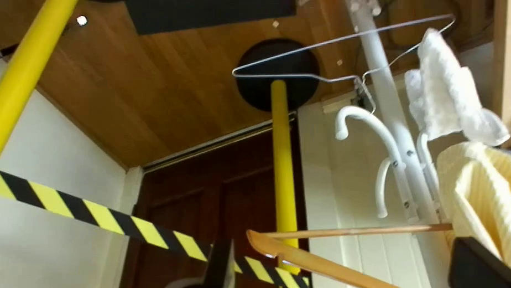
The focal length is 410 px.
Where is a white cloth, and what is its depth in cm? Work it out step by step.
Pixel: (448, 111)
Edge pixels: (414, 119), (473, 80)
Size in the image = sqrt((473 - 414)^2 + (119 - 80)^2) = 71 px
Physical size ≈ 11.7 cm
Depth = focal length * physical size / size in the image = 410 * 11.7 / 71 = 67.6 cm
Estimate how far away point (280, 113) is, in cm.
158.3
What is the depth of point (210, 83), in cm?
170.7
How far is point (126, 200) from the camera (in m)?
2.01
